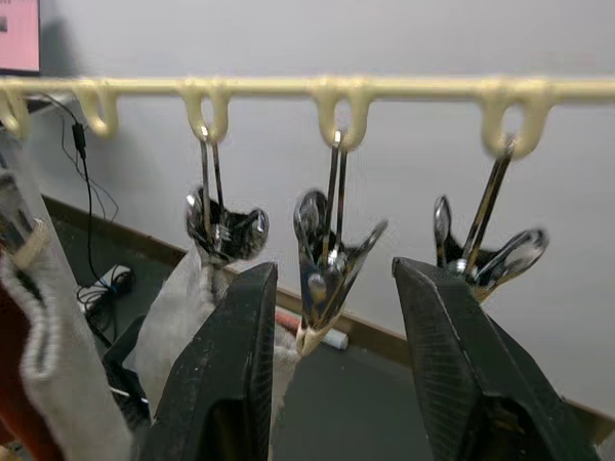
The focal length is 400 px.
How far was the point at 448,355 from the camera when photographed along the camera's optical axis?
2.77 inches

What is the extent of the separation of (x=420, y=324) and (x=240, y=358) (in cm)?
4.1

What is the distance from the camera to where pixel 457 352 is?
6.7cm

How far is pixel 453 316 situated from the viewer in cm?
7.2

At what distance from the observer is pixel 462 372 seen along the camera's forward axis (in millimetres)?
65

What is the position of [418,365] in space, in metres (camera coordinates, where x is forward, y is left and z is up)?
(0.089, -0.025, -0.030)

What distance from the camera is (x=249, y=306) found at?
78 mm

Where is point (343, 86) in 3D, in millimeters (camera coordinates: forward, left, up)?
(144, -13, 52)

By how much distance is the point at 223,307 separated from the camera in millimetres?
79

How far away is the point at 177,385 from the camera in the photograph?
0.063 metres

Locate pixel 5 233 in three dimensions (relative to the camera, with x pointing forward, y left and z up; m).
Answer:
(0.163, 0.126, -0.001)

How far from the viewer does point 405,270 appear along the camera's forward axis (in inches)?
3.93

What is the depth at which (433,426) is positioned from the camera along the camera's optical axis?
78 millimetres

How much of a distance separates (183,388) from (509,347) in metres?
0.054
